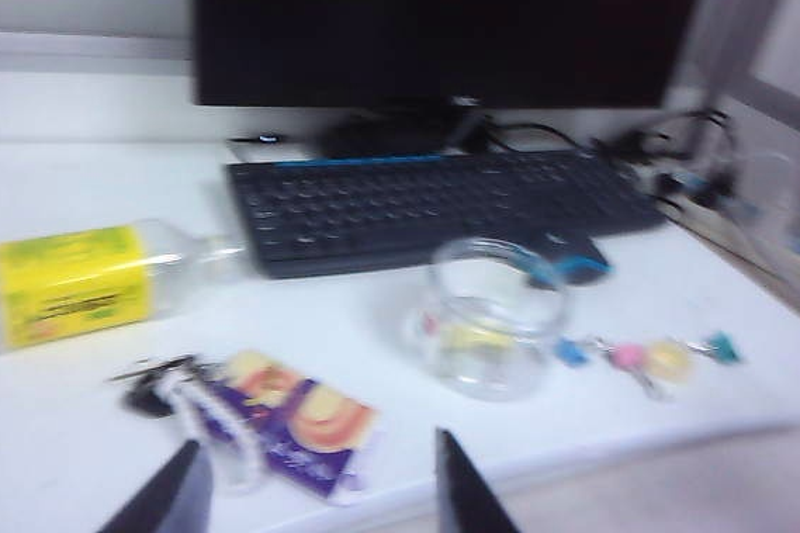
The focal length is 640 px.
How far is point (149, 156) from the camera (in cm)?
64.0
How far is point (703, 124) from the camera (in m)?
0.923
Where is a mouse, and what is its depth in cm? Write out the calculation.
Location: (571, 251)
Edge pixels: (541, 229), (599, 278)
Apparent size = √((599 - 541)² + (278 - 229)²) = 76 px
Real size ≈ 6.5 cm
Distance = focal length × real size / apparent size = 640 × 6.5 / 76 = 54.7 cm
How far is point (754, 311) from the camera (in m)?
0.578
